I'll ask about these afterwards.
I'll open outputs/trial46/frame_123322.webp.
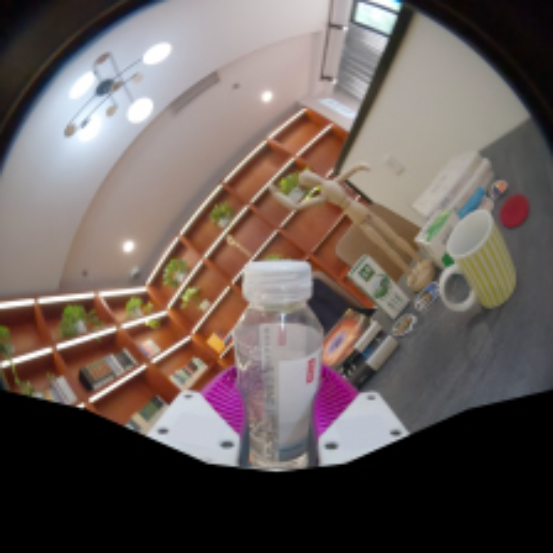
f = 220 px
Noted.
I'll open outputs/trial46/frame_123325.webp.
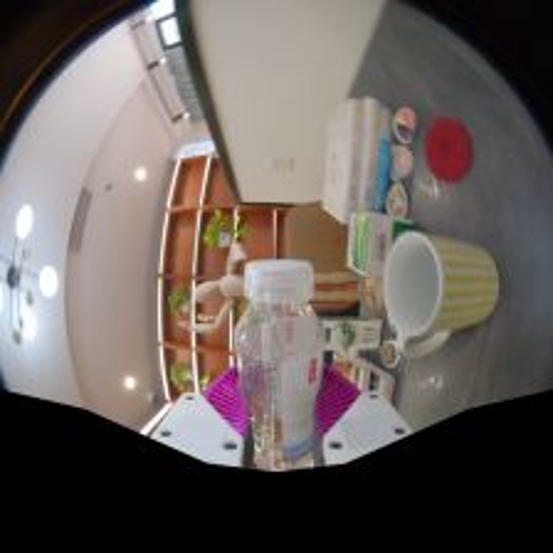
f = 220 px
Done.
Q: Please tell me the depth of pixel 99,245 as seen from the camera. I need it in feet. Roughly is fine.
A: Around 4 ft.
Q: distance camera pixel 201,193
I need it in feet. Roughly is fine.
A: Around 8 ft.
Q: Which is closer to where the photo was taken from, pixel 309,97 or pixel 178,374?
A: That would be pixel 309,97.
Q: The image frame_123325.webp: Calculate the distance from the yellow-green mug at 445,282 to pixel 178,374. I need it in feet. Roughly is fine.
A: Close to 9 ft.
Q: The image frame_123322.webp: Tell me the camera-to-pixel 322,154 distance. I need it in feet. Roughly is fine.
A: I'd say 8 ft.
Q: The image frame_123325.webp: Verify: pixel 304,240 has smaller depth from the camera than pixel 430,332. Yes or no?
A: no
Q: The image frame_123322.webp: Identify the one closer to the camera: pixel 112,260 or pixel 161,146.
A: That's pixel 161,146.
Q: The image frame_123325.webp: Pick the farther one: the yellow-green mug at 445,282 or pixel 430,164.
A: Pixel 430,164 lies farther out.
